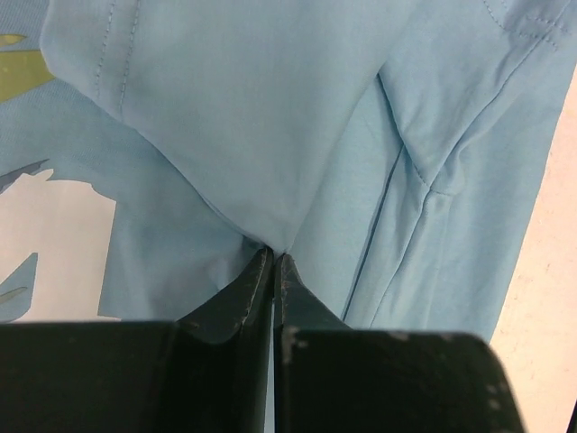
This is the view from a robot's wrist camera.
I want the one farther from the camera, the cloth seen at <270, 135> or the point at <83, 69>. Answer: I'd go with the cloth seen at <270, 135>.
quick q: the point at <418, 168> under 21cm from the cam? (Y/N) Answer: Y.
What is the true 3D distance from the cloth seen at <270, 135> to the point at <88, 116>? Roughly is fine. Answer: Straight line: 6cm.
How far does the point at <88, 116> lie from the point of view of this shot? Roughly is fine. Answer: Estimated at 12cm.
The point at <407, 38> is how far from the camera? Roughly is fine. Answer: Estimated at 14cm.
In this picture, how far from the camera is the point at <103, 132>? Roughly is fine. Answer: Its depth is about 12cm.
